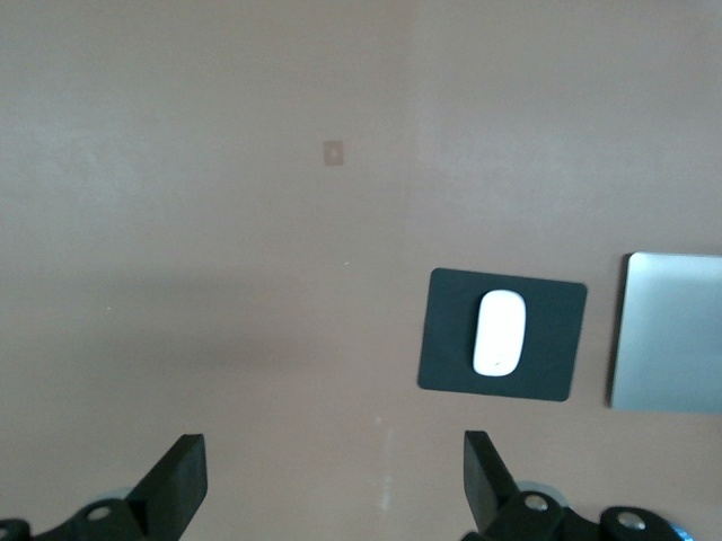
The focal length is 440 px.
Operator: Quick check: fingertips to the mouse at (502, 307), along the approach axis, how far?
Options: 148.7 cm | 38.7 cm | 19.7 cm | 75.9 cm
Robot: 38.7 cm
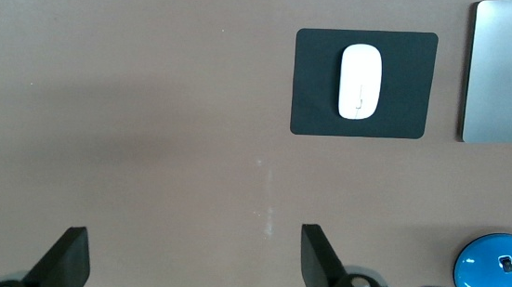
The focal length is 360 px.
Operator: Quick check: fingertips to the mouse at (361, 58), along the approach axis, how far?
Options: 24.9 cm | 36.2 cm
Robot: 36.2 cm
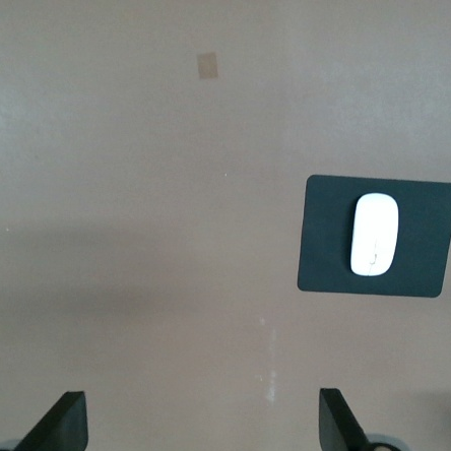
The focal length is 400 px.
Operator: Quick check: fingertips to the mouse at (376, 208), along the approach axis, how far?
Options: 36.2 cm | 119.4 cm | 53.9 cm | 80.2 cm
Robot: 36.2 cm
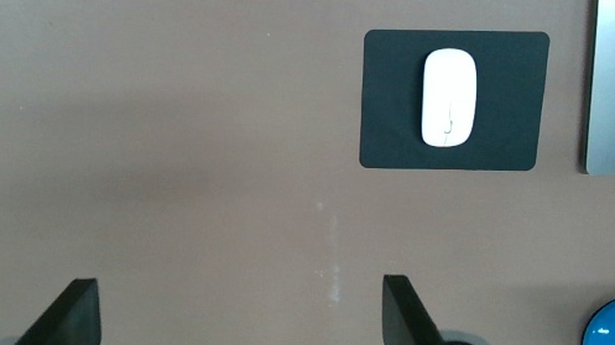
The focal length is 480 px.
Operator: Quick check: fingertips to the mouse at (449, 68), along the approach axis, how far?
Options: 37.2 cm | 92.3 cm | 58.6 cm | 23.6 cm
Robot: 37.2 cm
